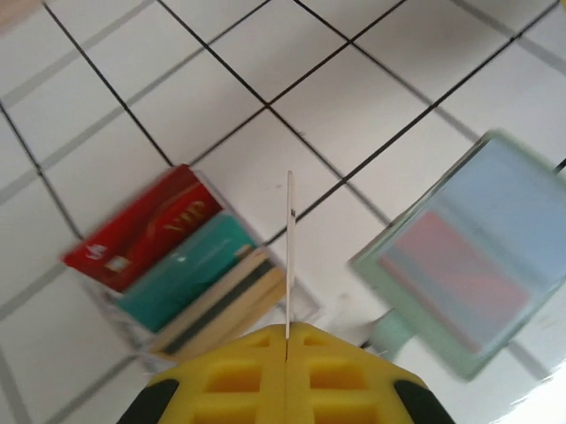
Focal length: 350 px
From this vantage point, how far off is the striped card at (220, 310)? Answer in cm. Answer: About 21.7 centimeters.
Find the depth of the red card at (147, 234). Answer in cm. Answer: The camera is 22.4 centimeters from the red card at (147, 234).
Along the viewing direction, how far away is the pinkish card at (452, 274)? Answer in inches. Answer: It's 9.5 inches away.
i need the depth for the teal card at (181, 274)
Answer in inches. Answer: I'd say 8.5 inches.
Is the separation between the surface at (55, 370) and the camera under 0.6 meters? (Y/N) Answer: Y.
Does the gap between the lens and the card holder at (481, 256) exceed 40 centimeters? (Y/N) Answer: N.
